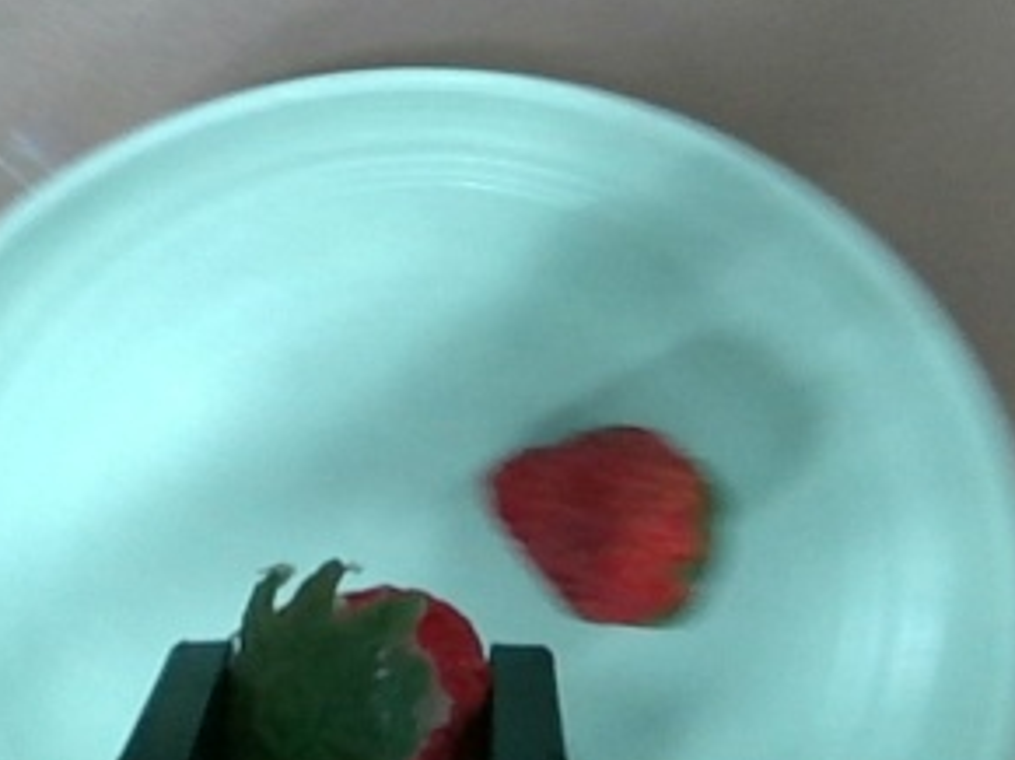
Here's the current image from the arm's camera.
Side to side, the width of the small red strawberry seen at <607, 509> is about 2.9 cm.
The camera is separated from the plate seen at <257, 344> by 22.3 cm.
